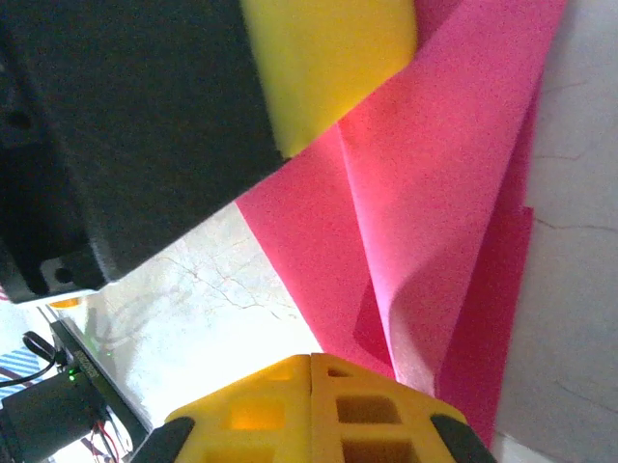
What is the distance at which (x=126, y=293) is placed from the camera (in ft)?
0.77

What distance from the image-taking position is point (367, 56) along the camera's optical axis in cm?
6.0

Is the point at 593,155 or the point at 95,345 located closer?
the point at 593,155

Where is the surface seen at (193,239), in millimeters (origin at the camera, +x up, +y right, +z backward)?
(-3, -46, -158)

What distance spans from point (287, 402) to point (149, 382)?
216 millimetres

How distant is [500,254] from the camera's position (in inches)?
2.90

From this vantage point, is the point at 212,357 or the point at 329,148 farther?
the point at 212,357

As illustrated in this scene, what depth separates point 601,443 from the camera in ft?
0.23

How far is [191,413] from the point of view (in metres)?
0.07

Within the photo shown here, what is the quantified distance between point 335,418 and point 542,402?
0.150 ft

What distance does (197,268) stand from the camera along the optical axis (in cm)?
16.2

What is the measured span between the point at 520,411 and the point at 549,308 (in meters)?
0.03

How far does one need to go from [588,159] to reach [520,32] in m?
0.02

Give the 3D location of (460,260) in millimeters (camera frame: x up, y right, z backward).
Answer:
(-6, 33, -79)

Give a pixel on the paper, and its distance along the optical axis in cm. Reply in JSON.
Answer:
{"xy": [435, 193], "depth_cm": 7.9}

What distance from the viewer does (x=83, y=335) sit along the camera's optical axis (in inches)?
13.57

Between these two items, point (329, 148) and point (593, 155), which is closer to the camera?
point (593, 155)

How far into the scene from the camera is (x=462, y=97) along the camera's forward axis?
0.07m
